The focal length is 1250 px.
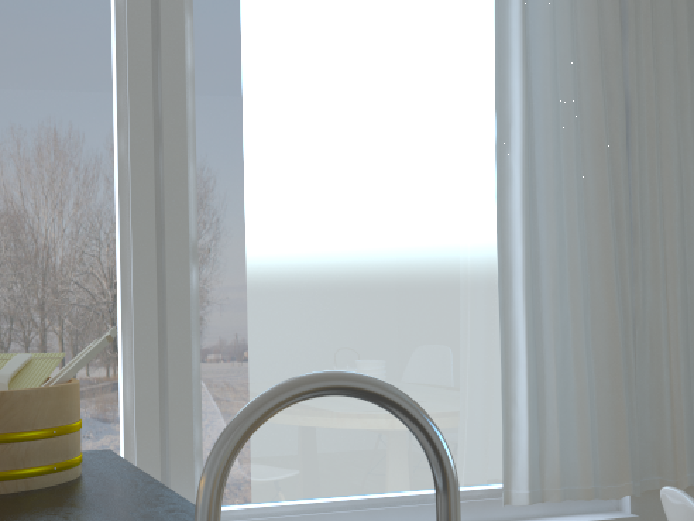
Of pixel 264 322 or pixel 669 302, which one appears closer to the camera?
pixel 264 322

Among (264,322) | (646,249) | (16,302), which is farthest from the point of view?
(646,249)

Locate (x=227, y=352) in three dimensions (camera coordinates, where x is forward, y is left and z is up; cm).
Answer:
(335, 32, -25)

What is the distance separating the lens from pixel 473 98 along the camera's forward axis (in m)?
3.63

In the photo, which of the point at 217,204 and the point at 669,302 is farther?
the point at 669,302

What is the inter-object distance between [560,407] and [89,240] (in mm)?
1359

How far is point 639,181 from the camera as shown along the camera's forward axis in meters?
3.61

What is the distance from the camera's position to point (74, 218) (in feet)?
10.6

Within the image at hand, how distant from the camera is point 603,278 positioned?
353 centimetres

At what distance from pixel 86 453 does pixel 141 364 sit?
46.3 inches

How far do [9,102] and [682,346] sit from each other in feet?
6.52

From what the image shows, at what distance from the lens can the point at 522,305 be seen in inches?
137

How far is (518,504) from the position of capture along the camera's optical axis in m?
3.44

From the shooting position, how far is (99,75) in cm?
326

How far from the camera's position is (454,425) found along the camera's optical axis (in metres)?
3.58

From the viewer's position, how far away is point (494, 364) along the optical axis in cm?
363

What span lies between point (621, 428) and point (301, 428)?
0.90m

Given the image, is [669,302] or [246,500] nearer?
[246,500]

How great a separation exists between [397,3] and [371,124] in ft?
1.18

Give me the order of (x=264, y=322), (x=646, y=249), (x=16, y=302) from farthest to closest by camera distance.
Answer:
(x=646, y=249) > (x=264, y=322) > (x=16, y=302)

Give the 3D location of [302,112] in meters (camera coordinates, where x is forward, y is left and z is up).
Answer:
(3.45, 0.12, 0.41)

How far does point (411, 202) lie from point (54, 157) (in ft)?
3.29

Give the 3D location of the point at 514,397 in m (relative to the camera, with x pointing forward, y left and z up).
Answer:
(3.48, -0.47, -0.38)
